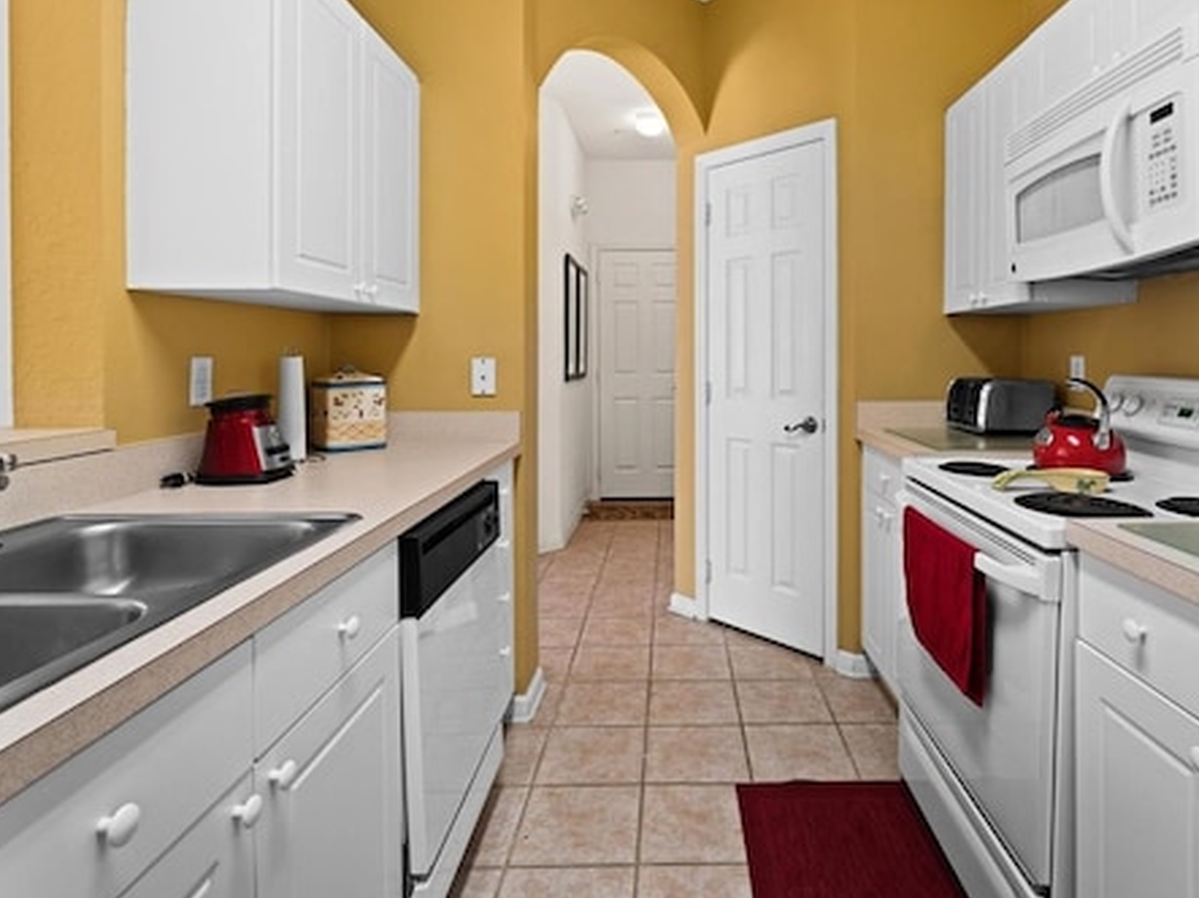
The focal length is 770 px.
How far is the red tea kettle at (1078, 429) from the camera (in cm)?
186.7
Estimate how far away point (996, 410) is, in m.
2.559
